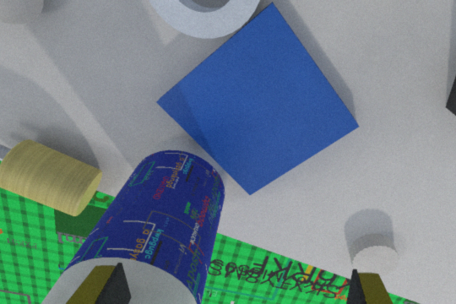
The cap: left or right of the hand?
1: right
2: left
1
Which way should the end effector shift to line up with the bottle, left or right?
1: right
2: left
2
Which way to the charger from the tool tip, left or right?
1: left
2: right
1
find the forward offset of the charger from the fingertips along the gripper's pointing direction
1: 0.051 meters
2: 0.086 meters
2
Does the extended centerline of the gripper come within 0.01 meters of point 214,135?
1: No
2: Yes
1
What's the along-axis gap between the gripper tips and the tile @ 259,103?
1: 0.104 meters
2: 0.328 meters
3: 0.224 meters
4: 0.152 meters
1
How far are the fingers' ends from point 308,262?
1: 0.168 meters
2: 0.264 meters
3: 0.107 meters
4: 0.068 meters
1
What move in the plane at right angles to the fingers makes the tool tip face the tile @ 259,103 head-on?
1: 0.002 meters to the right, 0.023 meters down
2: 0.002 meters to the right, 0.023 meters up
2
